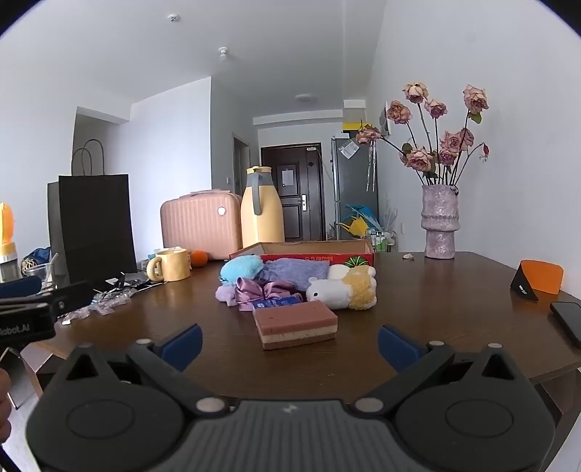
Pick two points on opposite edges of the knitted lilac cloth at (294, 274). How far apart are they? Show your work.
Actual size ≈ 13.1 cm
Opposite edges: (260, 272), (327, 277)
Size in pixels = √((327 − 260)² + (277 − 272)²) = 67 px
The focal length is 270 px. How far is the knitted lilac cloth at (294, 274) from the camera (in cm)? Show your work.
Distance = focal length × actual size / size in pixels = 270 × 13.1 / 67 = 52.8 cm
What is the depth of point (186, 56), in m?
2.156
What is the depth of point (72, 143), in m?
2.094
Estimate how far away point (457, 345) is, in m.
0.290
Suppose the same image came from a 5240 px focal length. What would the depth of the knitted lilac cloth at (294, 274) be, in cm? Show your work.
Distance = focal length × actual size / size in pixels = 5240 × 13.1 / 67 = 1024.5 cm
